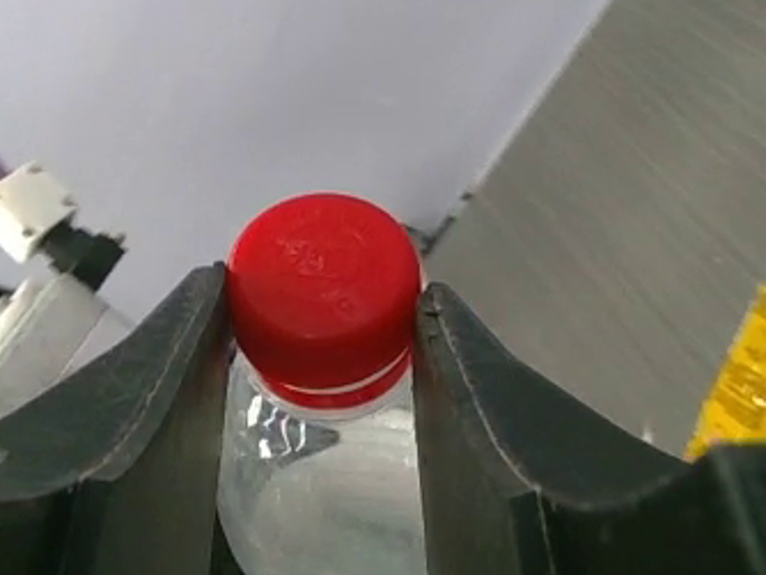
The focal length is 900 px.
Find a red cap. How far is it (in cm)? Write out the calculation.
Pixel: (322, 271)
Edges: (325, 195), (325, 406)
Size in the image = 406 - 195 = 211 px
Physical size ≈ 3.3 cm
Depth = focal length · physical size / size in the image = 900 · 3.3 / 211 = 14.1 cm
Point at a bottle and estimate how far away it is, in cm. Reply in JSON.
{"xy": [317, 484], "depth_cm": 18.3}
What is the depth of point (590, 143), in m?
0.739
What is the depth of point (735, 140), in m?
0.614
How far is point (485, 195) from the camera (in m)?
0.837
